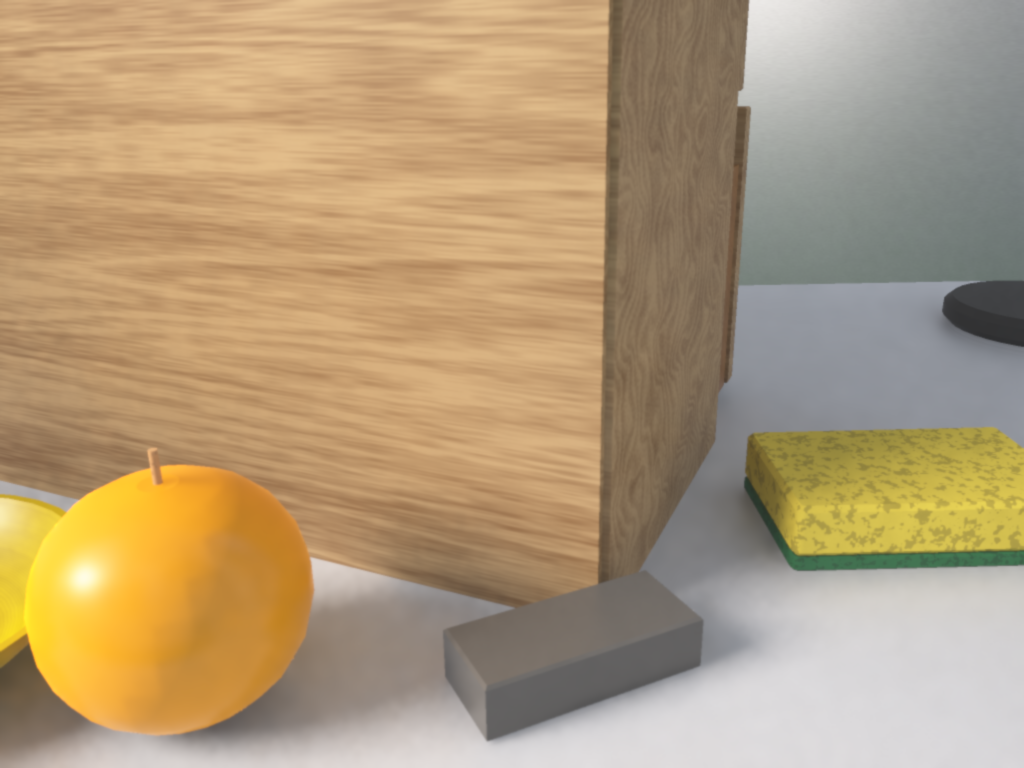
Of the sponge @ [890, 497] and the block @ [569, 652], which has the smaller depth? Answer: Weighing the sponge @ [890, 497] against the block @ [569, 652] for camera distance, the nearer is the block.
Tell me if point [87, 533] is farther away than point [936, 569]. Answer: Nope
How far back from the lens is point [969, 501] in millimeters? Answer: Point [969, 501] sits 327 millimeters from the camera.
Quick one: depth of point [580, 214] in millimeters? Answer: The range from the camera to point [580, 214] is 258 millimeters.
